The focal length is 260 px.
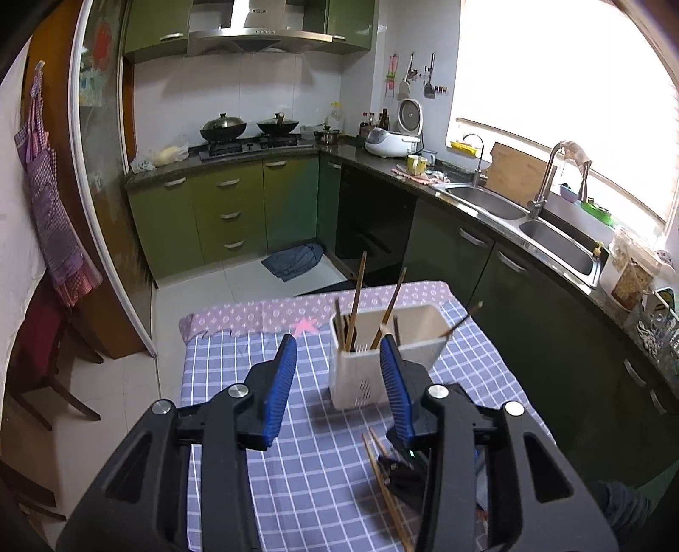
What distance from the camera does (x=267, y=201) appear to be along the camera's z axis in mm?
1646

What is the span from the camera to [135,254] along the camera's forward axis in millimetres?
1210

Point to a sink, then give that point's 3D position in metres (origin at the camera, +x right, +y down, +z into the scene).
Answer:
(552, 238), at (0.939, -0.172, 0.844)

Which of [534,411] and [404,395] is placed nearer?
[404,395]

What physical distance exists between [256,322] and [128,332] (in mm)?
1081

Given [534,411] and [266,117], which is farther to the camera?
[266,117]

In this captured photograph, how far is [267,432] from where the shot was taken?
2.58 inches

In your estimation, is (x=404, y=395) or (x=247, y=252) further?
(x=247, y=252)

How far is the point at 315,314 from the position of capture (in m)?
0.519

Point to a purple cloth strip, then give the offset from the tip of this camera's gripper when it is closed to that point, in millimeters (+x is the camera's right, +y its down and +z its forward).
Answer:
(254, 309), offset (-170, 31, 387)

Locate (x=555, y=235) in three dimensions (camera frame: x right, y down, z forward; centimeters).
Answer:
(95.4, -18.3, 83.3)

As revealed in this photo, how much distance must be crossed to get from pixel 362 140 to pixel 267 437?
1941 millimetres

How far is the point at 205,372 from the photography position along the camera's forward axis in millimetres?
386

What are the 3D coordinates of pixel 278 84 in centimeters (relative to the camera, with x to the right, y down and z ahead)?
(-46.6, -154.0, 162.4)

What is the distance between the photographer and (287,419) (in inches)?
13.43

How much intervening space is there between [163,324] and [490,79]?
240.2 centimetres

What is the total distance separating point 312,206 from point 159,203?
1.065 metres

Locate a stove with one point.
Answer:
(245, 140)

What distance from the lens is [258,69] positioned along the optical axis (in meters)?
1.468

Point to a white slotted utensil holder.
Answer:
(373, 360)

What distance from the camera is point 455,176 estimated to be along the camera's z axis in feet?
4.087
